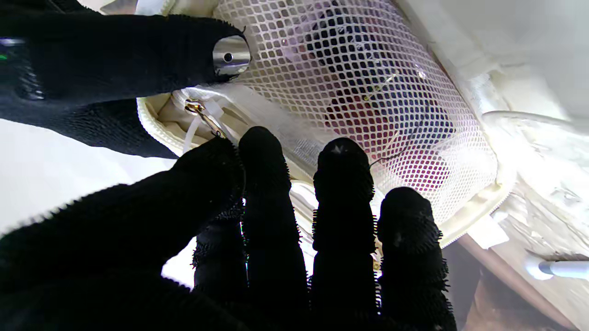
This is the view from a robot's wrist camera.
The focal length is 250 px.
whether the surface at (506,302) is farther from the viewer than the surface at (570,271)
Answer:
yes
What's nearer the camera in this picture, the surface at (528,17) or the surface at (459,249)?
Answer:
the surface at (528,17)
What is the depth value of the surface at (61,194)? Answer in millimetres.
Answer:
approx. 549 millimeters
